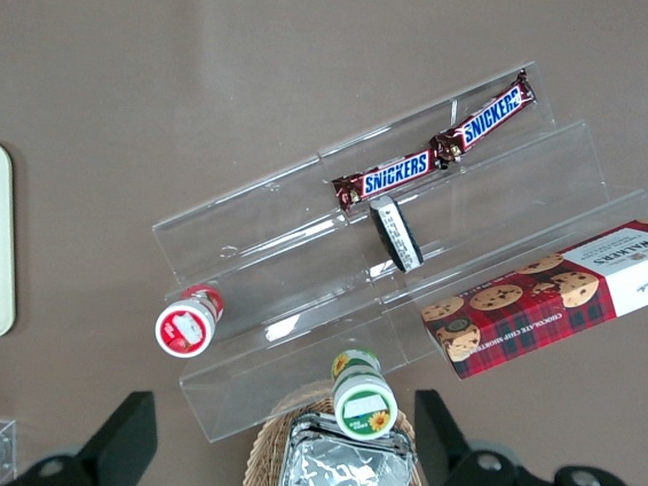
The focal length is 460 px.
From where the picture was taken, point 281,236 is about 57 cm away.
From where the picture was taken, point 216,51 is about 55 cm away.
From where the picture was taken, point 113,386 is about 61 cm away.
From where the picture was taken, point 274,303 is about 59 cm away.
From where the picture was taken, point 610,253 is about 39 cm away.
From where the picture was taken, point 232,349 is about 57 cm away.
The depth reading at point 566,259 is 41 cm.
